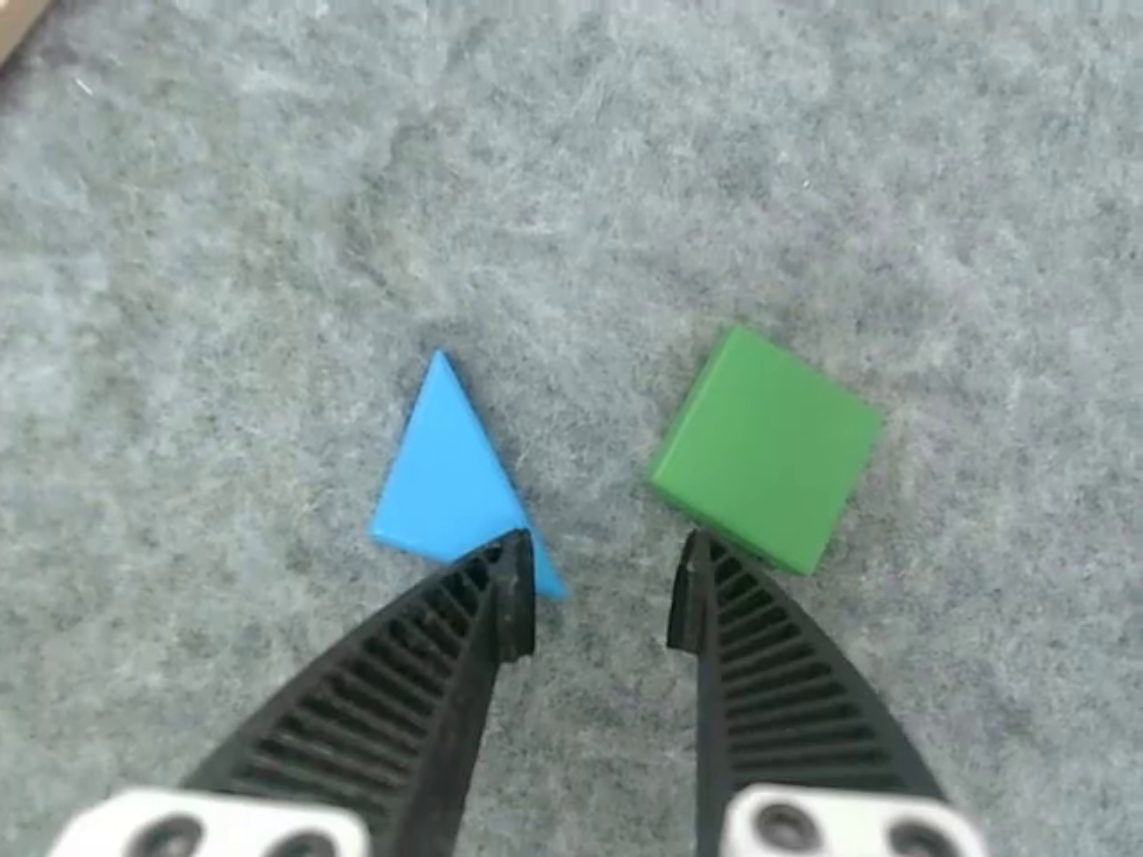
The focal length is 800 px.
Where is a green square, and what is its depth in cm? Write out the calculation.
Location: (763, 454)
Opposite edges: (685, 404), (847, 494)
Size in the image = sqrt((847 - 685)**2 + (494 - 404)**2) = 185 px
Actual size ~ 3.6 cm
Depth = focal length * actual size / size in the image = 800 * 3.6 / 185 = 15.6 cm
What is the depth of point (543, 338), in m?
0.153
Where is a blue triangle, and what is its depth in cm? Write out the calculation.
Location: (447, 500)
Opposite edges: (373, 538), (505, 470)
Size in the image = sqrt((505 - 373)**2 + (538 - 470)**2) = 148 px
Actual size ~ 2.5 cm
Depth = focal length * actual size / size in the image = 800 * 2.5 / 148 = 13.5 cm
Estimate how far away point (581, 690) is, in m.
0.146
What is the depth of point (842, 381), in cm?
16.7
